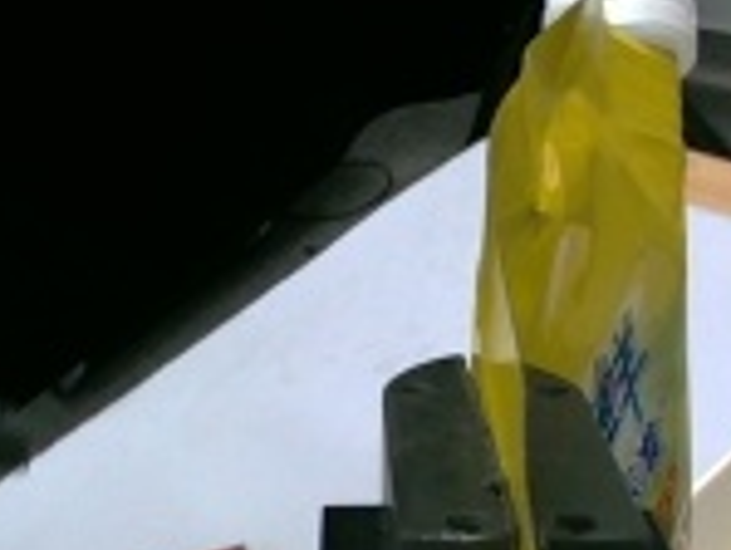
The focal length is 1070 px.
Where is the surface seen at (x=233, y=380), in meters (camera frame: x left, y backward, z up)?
(0.072, -0.582, -0.058)

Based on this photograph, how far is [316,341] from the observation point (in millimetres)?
586

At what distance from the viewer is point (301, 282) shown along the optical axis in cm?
63.7

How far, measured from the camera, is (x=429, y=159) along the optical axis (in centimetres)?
194.4

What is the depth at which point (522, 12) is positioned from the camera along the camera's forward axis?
5.309 feet

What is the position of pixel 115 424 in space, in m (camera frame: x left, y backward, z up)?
(0.138, -0.586, -0.083)

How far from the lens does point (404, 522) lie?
81 millimetres

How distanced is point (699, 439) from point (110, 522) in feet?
0.932

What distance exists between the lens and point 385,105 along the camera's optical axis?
180.6 cm

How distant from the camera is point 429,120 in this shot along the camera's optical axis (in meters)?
2.021

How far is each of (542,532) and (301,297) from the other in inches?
21.62

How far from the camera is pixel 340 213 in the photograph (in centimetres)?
186.3

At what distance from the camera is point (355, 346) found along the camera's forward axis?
573 mm

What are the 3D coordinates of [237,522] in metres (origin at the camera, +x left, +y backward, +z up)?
(0.060, -0.493, -0.117)
